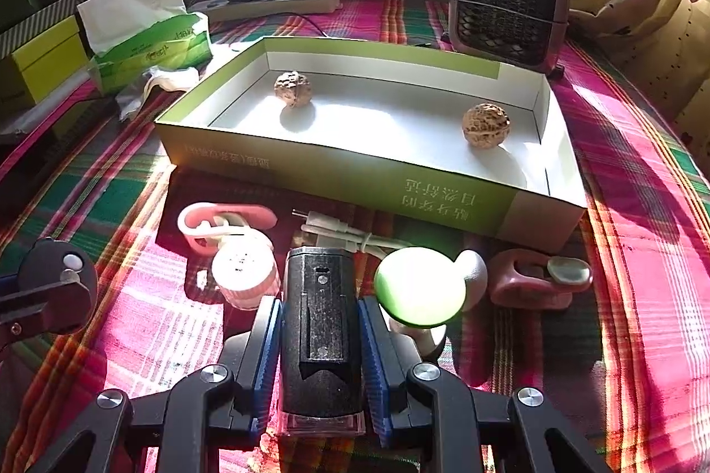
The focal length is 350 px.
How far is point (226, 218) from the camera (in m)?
0.167
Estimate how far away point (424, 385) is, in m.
0.073
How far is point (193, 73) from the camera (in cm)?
29.3
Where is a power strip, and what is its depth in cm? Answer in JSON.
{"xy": [309, 0], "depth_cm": 41.9}
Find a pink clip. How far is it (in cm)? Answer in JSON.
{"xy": [203, 236], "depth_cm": 15.8}
